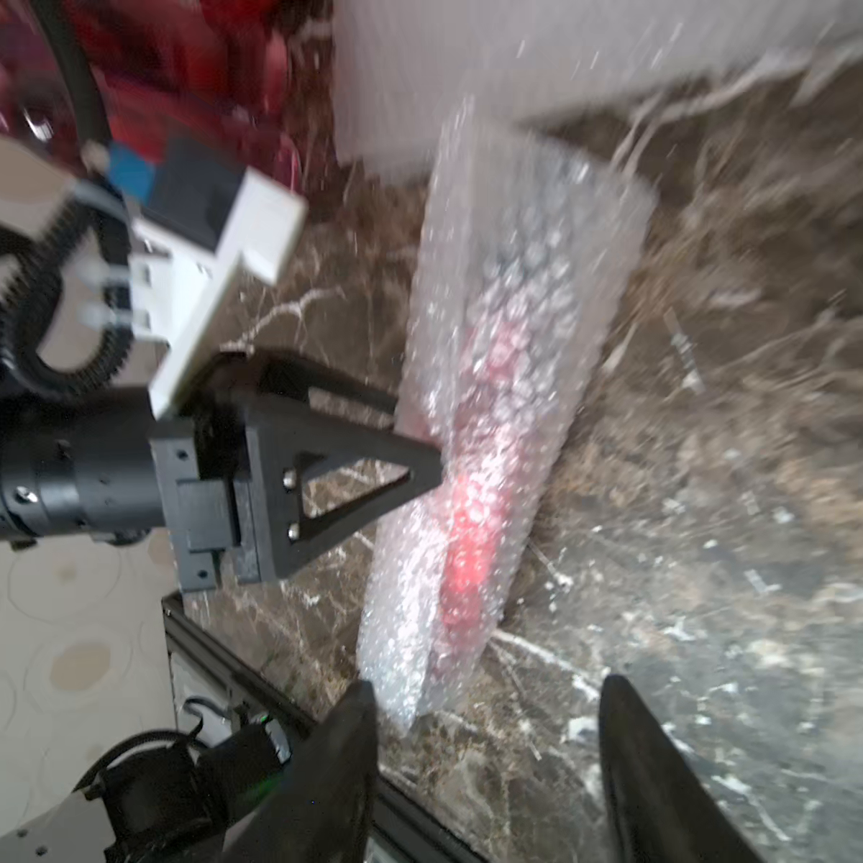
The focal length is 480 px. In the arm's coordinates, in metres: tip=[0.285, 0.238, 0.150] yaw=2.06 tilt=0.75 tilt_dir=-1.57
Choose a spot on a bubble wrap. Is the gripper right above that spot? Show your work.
Bubble wrap: pixel (535, 226)
Where the gripper would land: (702, 523)
Offset right in the picture ≈ -0.057 m
Offset up in the picture ≈ 0.111 m
Picture right, in the arm's axes = (cos(yaw), sin(yaw)) = (cos(2.06), sin(2.06)) = (-0.470, 0.883)
Picture up, in the arm's axes = (-sin(yaw), cos(yaw)) = (-0.883, -0.470)
Move = offset right × picture right + offset up × picture up = -0.057 × (-0.470, 0.883) + 0.111 × (-0.883, -0.470) = (-0.071, -0.103) m
New position = tip + move = (0.285, 0.238) + (-0.071, -0.103) = (0.214, 0.135) m
Distance to move = √((-0.071)² + (-0.103)²) = 0.125 m
Lined up (within 0.02 m)? 0.125 ≥ 0.02, so no
